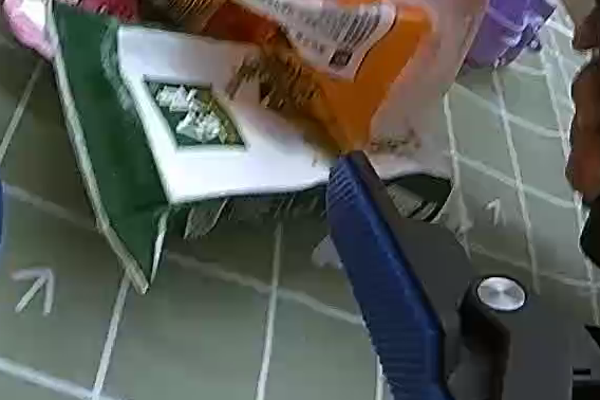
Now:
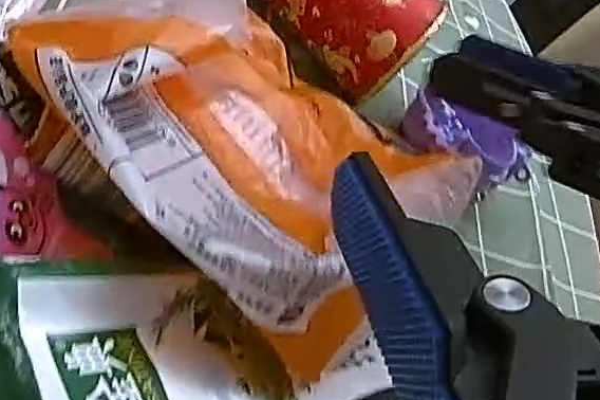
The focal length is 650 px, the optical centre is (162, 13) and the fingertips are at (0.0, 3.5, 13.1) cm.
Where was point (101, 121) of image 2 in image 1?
out of view
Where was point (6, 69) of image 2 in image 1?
out of view
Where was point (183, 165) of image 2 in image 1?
out of view
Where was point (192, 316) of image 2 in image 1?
[257, 86]
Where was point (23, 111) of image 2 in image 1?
out of view
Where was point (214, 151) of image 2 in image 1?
out of view
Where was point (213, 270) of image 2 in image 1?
[275, 13]
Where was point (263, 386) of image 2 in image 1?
[321, 144]
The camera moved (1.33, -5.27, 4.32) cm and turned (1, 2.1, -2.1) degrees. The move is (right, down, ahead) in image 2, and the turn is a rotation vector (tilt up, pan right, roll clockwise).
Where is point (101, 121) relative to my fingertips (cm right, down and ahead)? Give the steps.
Same point in image 1: out of view, so can't triangulate
Estimated depth ≈ 16.1 cm
Right of the camera = (x - centre x) · depth / focal length = (101 - 162) · 16.1 / 650 = -1.5 cm
Down from the camera = (y - centre y) · depth / focal length = (121 - 13) · 16.1 / 650 = 2.7 cm
From the fingertips = (right, down, depth) - fingertips = (-1.5, 2.7, 16.1) - (0.0, 3.5, 13.1) = (-1.5, -0.8, 3.0) cm
Between the fingers? no
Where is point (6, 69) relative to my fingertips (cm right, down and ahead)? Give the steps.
Same point in image 1: out of view, so can't triangulate
Estimated depth ≈ 19.8 cm
Right of the camera = (x - centre x) · depth / focal length = (6 - 162) · 19.8 / 650 = -4.8 cm
Down from the camera = (y - centre y) · depth / focal length = (69 - 13) · 19.8 / 650 = 1.7 cm
From the fingertips = (right, down, depth) - fingertips = (-4.8, 1.7, 19.8) - (0.0, 3.5, 13.1) = (-4.8, -1.8, 6.7) cm
Between the fingers? no
